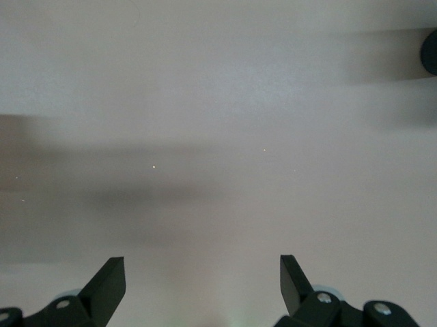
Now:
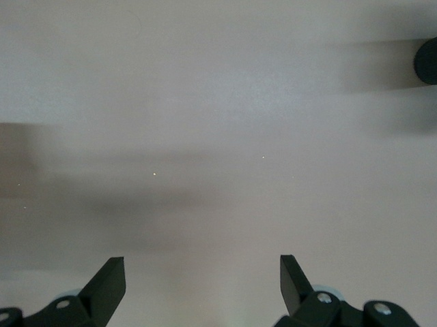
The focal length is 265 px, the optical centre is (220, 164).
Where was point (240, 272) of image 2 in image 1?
[240, 266]
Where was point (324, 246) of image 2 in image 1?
[325, 240]
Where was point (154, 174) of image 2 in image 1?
[153, 167]
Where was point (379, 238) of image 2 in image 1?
[381, 231]
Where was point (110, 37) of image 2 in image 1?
[108, 26]
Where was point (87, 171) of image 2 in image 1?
[86, 164]
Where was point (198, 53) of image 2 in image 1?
[198, 43]
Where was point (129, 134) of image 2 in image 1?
[128, 126]
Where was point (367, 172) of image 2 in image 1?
[370, 165]
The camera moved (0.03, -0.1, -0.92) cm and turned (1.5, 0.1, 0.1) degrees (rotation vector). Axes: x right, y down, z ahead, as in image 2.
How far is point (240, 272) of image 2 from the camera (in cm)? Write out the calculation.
In image 1: (240, 266)
Lens distortion: small
Without the rotation = (240, 266) rotated by (-1.5, -0.1, -0.1) degrees = (240, 274)
Shift in y = 274 − 272 = 2 px, too small to triangulate
Estimated depth ≈ 63.1 cm
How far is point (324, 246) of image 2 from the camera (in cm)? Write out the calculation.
In image 1: (325, 240)
Lens distortion: small
Without the rotation = (325, 240) rotated by (-1.5, -0.1, -0.1) degrees = (325, 247)
Shift in x = 325 − 324 = 1 px, too small to triangulate
Estimated depth ≈ 61.8 cm
